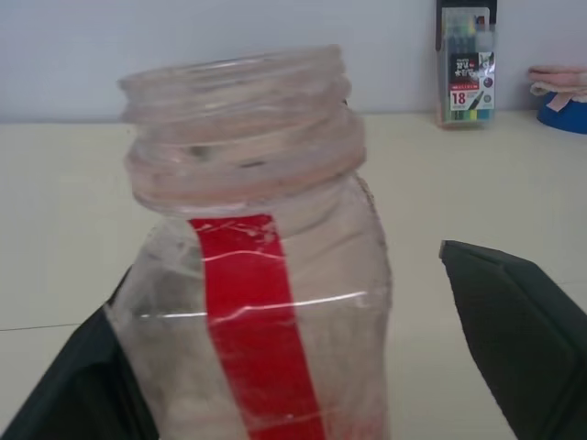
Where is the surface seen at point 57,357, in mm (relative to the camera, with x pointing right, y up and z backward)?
(-44, -26, -67)

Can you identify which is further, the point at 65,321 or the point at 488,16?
the point at 488,16

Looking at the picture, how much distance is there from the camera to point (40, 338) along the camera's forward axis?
0.703 feet

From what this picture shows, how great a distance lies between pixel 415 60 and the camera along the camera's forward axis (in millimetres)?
558

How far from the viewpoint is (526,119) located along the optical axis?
1.892ft

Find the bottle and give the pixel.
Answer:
[249, 183]

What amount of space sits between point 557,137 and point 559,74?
9.8 cm

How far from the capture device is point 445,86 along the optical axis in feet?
1.687

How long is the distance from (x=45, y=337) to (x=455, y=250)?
0.769ft

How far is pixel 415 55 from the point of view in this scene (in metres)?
0.554

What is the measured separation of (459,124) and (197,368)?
54.1 cm

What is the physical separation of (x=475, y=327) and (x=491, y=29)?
22.37 inches

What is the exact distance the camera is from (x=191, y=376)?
0.091m

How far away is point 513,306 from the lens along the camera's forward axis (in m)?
0.069

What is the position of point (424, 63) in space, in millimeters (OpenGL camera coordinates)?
(200, 244, -562)

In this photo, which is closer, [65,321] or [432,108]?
[65,321]

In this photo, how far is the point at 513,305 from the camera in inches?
2.70
